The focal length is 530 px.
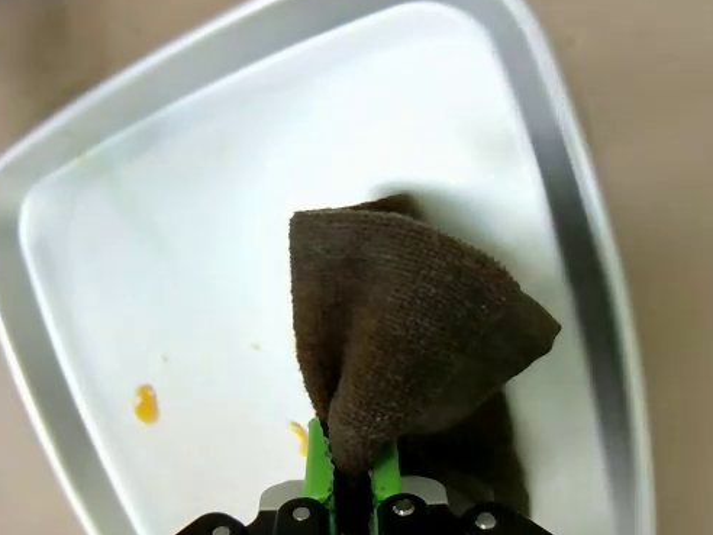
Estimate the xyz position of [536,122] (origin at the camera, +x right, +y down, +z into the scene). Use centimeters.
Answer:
(6.9, -5.6, 18.9)

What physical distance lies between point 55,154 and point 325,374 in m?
0.20

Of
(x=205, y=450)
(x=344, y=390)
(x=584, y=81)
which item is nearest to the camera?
(x=344, y=390)

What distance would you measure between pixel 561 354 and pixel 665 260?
2.29 inches

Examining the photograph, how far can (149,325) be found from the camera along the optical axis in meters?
0.25

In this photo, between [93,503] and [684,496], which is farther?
[93,503]

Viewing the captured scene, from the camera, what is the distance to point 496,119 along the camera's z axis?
196 mm

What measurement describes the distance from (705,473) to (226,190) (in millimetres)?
256

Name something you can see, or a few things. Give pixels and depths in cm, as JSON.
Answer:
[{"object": "cloth", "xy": [412, 328], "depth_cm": 11.9}, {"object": "tray floor", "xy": [160, 255], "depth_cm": 24.2}]

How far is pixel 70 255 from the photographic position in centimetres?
25.5

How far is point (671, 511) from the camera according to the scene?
0.658 ft

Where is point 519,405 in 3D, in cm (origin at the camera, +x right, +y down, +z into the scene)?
(6.9, 5.7, 21.1)

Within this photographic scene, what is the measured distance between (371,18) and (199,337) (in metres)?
0.16

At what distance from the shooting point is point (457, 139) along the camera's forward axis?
0.20 metres

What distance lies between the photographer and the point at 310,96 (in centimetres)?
21.2

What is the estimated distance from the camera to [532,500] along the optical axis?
0.711 ft

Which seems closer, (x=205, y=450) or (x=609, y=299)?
(x=609, y=299)

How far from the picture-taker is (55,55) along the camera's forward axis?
0.24 metres
